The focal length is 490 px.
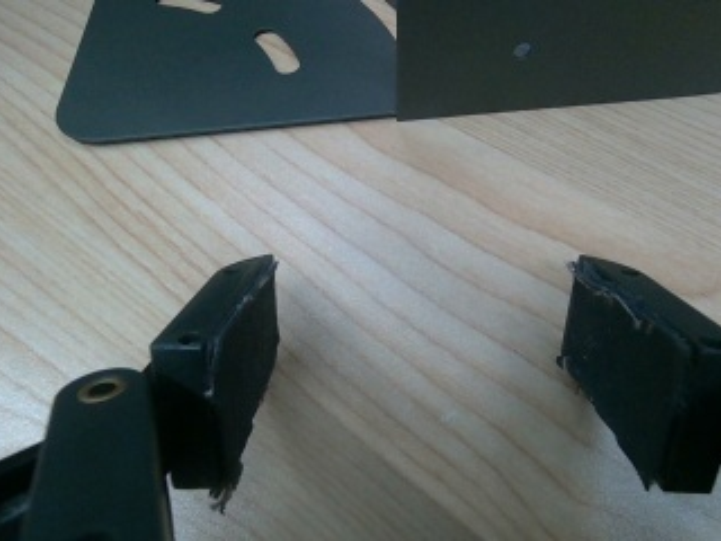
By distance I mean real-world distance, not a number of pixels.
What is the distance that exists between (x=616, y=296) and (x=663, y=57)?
93 mm

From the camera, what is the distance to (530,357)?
0.344 feet

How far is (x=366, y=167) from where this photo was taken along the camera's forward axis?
13.4 cm

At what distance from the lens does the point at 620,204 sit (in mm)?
123

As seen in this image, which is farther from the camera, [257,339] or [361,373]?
[361,373]

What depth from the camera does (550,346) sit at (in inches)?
4.16

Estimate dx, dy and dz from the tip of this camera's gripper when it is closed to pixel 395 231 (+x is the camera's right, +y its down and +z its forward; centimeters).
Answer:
(-0.3, -1.6, 1.1)

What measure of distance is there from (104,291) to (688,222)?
14.4 centimetres

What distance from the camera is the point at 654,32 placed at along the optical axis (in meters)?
0.118

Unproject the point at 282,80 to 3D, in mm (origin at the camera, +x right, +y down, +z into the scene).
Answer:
(-24, -59, 152)

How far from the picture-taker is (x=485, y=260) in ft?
0.385

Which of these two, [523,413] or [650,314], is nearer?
[650,314]

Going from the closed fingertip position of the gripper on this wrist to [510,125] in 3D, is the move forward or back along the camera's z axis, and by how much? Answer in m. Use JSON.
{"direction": "forward", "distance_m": 0.027}

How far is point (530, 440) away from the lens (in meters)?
0.096

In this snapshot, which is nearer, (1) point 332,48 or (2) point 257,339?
(2) point 257,339

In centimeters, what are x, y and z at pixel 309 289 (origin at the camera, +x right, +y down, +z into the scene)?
(-1.2, 0.5, 11.6)

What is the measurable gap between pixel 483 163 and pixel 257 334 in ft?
0.267

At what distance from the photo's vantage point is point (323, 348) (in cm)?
10.9

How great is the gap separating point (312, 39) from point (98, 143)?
0.074 meters

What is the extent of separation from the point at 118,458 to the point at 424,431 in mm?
61

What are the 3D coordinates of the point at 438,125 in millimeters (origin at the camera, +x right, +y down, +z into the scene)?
(22, -42, 141)

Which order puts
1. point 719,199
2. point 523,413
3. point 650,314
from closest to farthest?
point 650,314, point 523,413, point 719,199

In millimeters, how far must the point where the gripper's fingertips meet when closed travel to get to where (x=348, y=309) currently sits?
15

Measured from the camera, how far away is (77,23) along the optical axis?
175 mm

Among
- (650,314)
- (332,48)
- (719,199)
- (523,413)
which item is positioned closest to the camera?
(650,314)

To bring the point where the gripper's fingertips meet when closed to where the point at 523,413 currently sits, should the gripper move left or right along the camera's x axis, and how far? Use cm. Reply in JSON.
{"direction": "right", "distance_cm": 2.2}

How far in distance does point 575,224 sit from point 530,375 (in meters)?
0.042
